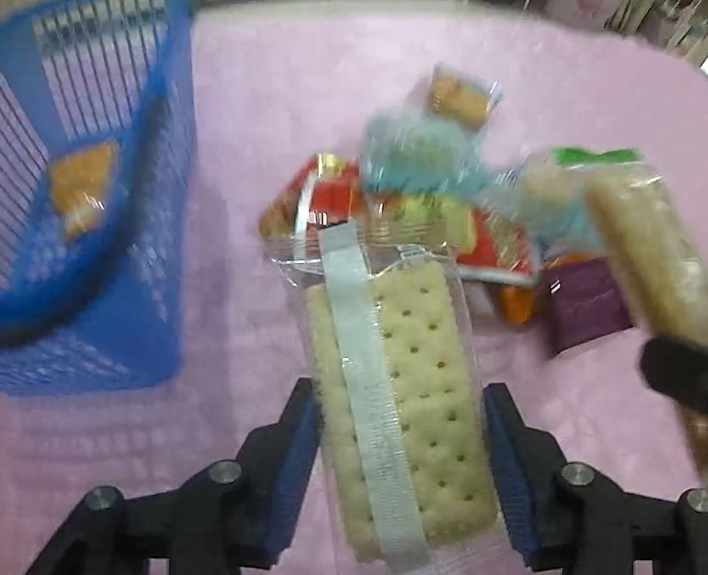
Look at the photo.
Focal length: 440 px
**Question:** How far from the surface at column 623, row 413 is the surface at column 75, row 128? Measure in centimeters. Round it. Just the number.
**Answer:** 45

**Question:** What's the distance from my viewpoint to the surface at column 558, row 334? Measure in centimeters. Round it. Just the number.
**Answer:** 23

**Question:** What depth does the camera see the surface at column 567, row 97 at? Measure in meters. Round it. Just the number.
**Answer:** 0.36

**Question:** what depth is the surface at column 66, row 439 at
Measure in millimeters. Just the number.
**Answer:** 183

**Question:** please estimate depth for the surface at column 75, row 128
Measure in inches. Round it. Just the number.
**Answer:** 11

